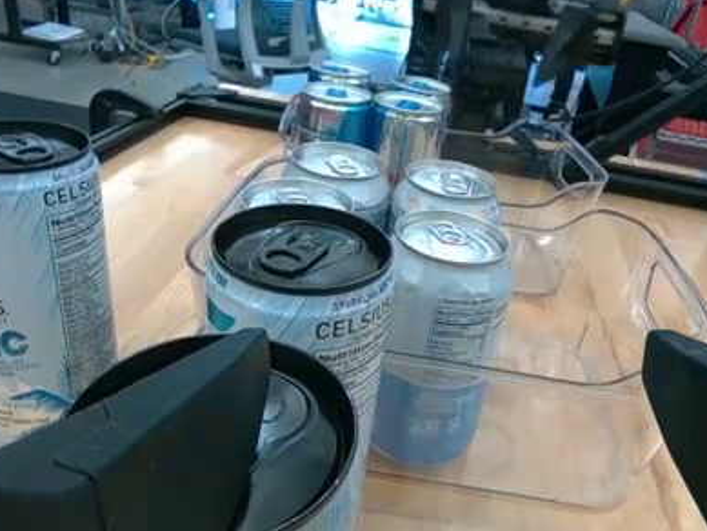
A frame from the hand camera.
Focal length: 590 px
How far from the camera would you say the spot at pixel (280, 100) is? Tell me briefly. Around 853 millimeters.
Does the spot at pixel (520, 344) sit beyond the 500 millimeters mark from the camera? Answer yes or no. No
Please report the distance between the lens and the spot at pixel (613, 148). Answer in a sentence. That's 695 millimeters.
